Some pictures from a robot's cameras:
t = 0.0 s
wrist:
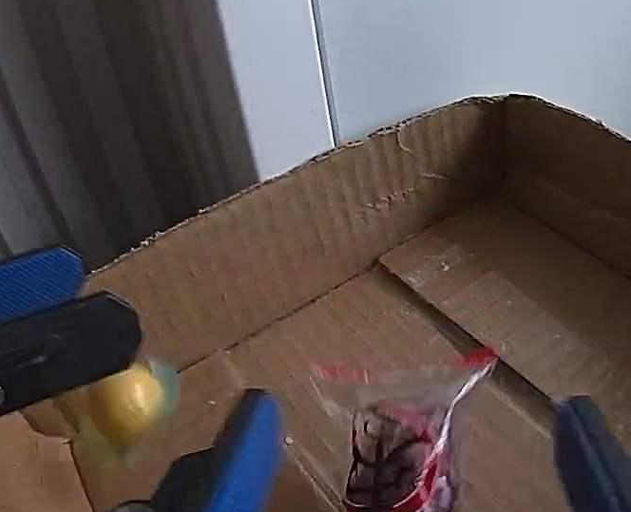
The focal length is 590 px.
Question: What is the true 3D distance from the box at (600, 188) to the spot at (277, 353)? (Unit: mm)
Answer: approximately 153 mm

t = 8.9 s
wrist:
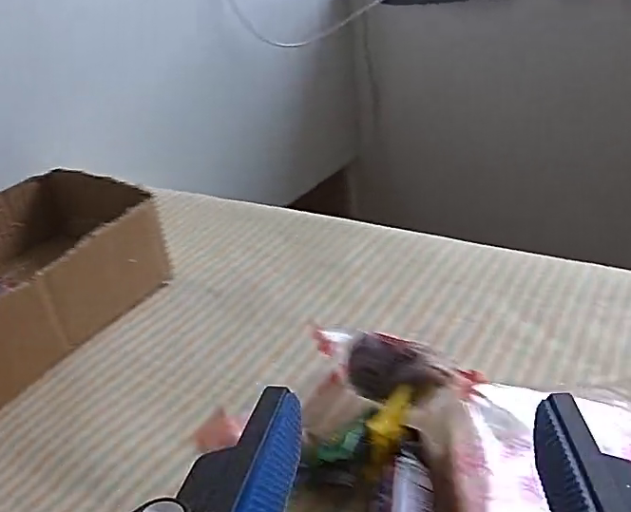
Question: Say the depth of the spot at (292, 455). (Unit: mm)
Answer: approximately 110 mm

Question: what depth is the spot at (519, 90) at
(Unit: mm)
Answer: approximately 717 mm

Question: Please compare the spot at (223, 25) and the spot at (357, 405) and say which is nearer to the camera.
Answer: the spot at (357, 405)

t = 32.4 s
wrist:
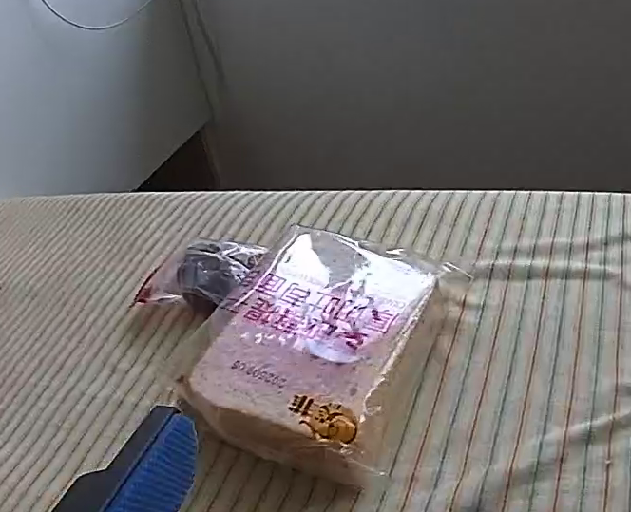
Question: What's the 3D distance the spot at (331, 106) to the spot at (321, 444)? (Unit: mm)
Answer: approximately 670 mm

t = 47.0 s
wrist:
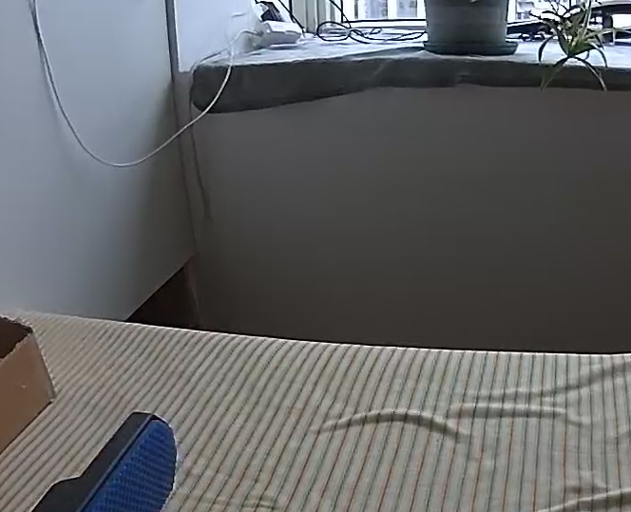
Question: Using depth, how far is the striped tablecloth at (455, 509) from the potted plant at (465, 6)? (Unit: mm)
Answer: approximately 699 mm

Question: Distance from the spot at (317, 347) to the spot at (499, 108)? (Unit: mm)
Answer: approximately 450 mm

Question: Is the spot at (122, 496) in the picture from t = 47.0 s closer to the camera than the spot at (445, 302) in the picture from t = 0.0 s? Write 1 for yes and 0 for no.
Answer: 1

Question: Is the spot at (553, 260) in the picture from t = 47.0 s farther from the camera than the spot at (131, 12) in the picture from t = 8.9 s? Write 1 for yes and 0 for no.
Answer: 1

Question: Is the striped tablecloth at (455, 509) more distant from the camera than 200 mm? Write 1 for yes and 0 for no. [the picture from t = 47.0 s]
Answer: 1

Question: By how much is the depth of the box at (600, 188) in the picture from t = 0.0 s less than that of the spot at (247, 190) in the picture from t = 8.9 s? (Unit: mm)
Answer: 500 mm

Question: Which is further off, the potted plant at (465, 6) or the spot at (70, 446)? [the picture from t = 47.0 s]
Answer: the potted plant at (465, 6)

